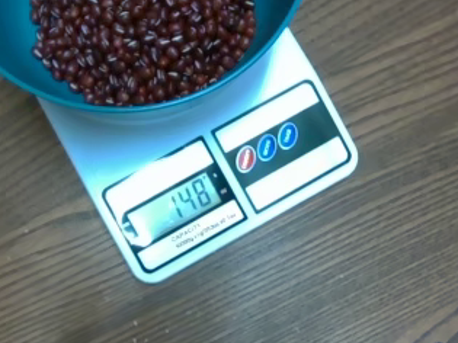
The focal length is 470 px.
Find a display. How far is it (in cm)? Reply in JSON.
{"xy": [194, 196], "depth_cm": 27.7}
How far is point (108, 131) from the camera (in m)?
0.276
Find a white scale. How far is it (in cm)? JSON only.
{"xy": [197, 167], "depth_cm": 27.7}
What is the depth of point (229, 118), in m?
0.278
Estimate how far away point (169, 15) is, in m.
0.249
